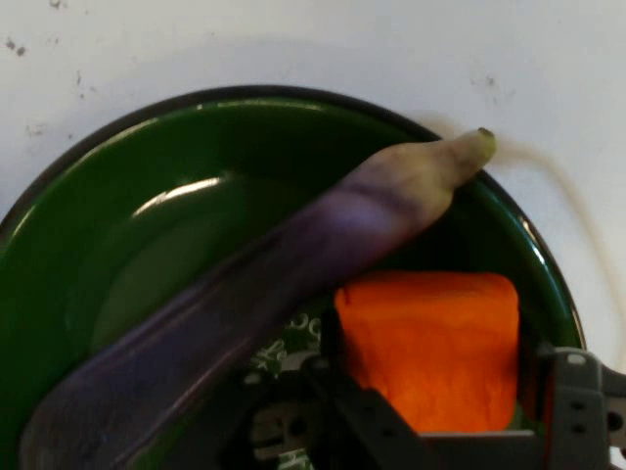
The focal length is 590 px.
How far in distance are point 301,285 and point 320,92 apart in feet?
0.230

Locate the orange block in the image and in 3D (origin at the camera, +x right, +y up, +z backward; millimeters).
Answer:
(431, 343), at (32, -29, -160)

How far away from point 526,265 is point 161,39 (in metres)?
0.163

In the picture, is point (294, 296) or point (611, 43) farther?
point (611, 43)

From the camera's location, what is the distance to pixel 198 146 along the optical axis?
21.7 centimetres

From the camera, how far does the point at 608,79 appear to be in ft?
0.763

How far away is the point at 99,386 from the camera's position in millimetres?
186

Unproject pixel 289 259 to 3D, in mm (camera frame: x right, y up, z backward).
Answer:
(-8, -8, -184)

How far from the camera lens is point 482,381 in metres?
0.158

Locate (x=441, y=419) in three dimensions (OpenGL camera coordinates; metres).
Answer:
(0.034, -0.049, -0.156)

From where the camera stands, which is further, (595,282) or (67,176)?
(595,282)

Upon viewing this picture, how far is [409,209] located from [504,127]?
0.250 feet

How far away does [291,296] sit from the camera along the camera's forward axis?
0.184 meters

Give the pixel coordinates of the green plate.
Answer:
(97,246)

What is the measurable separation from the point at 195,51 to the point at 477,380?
0.163m

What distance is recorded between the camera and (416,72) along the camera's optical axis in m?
0.234

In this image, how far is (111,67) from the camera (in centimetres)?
23.6

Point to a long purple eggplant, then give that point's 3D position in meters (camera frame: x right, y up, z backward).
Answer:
(293, 264), at (-0.006, -0.010, -0.184)

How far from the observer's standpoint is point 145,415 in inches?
7.09
